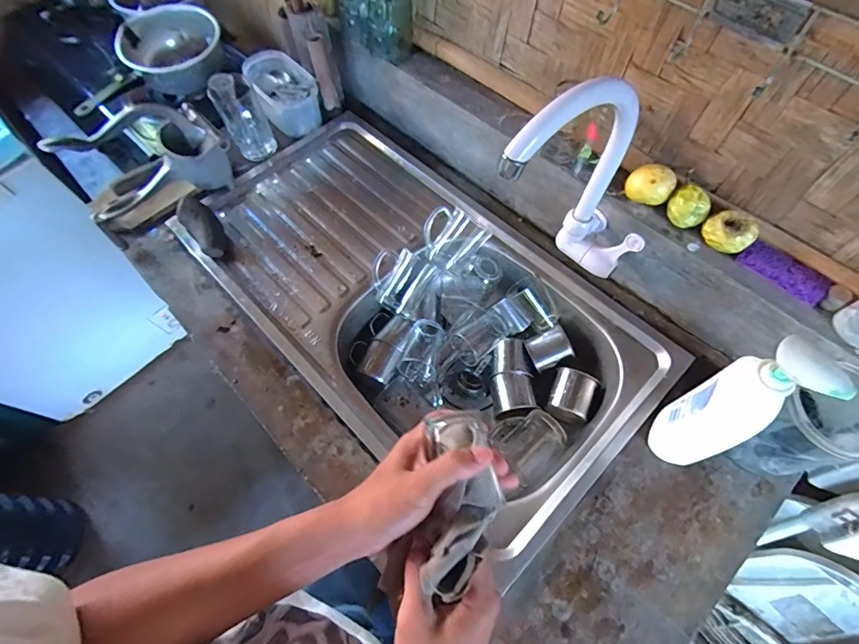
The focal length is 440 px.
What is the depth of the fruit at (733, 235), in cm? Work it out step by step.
Endpoints: (700, 232), (759, 232)
Physical size ≈ 7.3 cm
Apparent size = 759 - 700 = 59 px
Depth = focal length · physical size / apparent size = 440 · 7.3 / 59 = 54.4 cm
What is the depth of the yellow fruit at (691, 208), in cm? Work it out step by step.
Endpoints: (703, 189), (673, 225)
Physical size ≈ 6.0 cm
Apparent size = √((703 - 673)² + (225 - 189)²) = 47 px
Depth = focal length · physical size / apparent size = 440 · 6.0 / 47 = 56.2 cm
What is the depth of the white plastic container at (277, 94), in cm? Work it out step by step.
Endpoints: (263, 50), (308, 134)
Physical size ≈ 18.2 cm
Apparent size = √((308 - 263)² + (134 - 50)²) = 95 px
Depth = focal length · physical size / apparent size = 440 · 18.2 / 95 = 84.3 cm
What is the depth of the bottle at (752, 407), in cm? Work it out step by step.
Endpoints: (647, 444), (837, 364)
Physical size ≈ 21.3 cm
Apparent size = √((837 - 647)² + (444 - 364)²) = 206 px
Depth = focal length · physical size / apparent size = 440 · 21.3 / 206 = 45.5 cm
